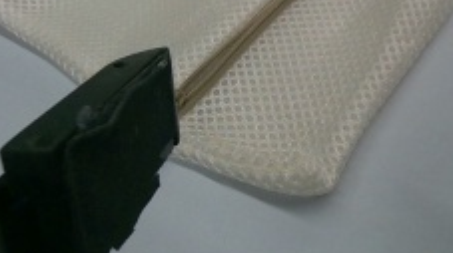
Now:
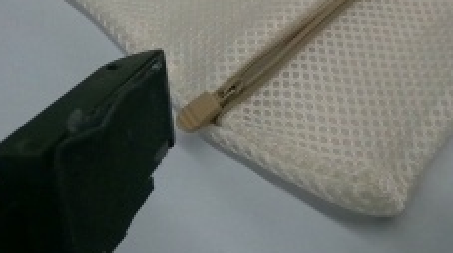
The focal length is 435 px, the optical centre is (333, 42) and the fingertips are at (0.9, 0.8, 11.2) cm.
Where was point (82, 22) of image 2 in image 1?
[37, 63]
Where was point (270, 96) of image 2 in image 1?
[211, 104]
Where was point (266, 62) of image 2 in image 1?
[205, 75]
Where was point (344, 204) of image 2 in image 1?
[278, 189]
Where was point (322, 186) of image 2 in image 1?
[258, 176]
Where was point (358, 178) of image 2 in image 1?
[287, 164]
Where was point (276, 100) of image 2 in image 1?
[217, 107]
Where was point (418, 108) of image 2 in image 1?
[342, 95]
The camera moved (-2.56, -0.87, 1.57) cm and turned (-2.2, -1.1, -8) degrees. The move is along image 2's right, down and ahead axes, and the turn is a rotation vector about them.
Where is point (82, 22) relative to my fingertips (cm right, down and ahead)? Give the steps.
In image 1: (37, 63)
Lens distortion: small
With the camera's turn undone = (37, 63) rotated by (2.2, 1.1, 8) degrees = (50, 6)
Disparity in x = 50 - 82 = -32 px
Pixels from centre = 50 - 333 = -283 px
Depth = (focal length × move right - pixels from centre × move ahead) / disparity = (435 × (-2.56) - (-283) × 1.57) / (-32) = (-1113.6 - (-444.31)) / (-32) = -669.29 / (-32) = 20.9 cm
Right of the camera = (x - centre x) × depth / focal length = (82 - 333) × 20.9 / 435 = -12.1 cm
Down from the camera = (y - centre y) × depth / focal length = (22 - 42) × 20.9 / 435 = -1.0 cm
Offset = (right, down, depth) - fingertips = (-12.1, -1.0, 20.9) - (0.9, 0.8, 11.2) = (-13.0, -1.8, 9.7) cm
Between the fingers? no
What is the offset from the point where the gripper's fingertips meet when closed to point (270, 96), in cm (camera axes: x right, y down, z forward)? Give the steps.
In image 1: (211, 104)
Lens distortion: small
With the camera's turn undone = (211, 104) rotated by (2.2, 1.1, 8) degrees = (214, 70)
Disparity in x = 214 - 270 = -56 px
Pixels from centre = 214 - 333 = -119 px
Depth = (focal length × move right - pixels from centre × move ahead) / disparity = (435 × (-2.56) - (-119) × 1.57) / (-56) = (-1113.6 - (-186.83)) / (-56) = -926.77 / (-56) = 16.5 cm
Right of the camera = (x - centre x) × depth / focal length = (270 - 333) × 16.5 / 435 = -2.4 cm
Down from the camera = (y - centre y) × depth / focal length = (96 - 42) × 16.5 / 435 = 2.0 cm
Offset = (right, down, depth) - fingertips = (-2.4, 2.0, 16.5) - (0.9, 0.8, 11.2) = (-3.3, 1.2, 5.3) cm
Between the fingers? no
